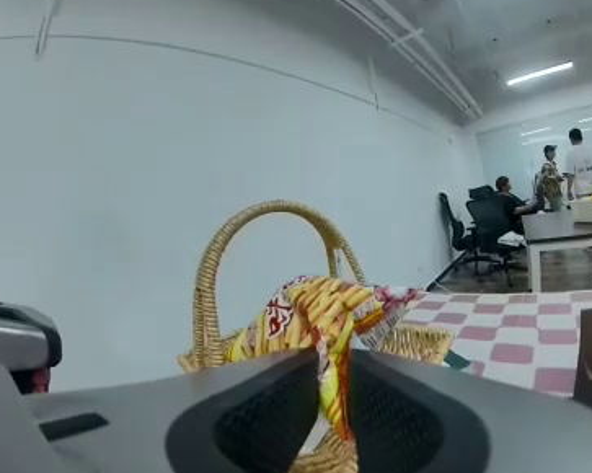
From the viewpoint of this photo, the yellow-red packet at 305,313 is 12 cm away.
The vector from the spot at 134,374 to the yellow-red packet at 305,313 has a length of 119 cm.
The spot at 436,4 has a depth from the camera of 205 cm.
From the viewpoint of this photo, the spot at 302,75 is 158 cm away.
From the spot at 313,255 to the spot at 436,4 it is 353 cm.
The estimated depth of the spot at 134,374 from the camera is 91 cm.
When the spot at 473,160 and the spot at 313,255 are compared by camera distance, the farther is the spot at 473,160.
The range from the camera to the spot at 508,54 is 274 cm.
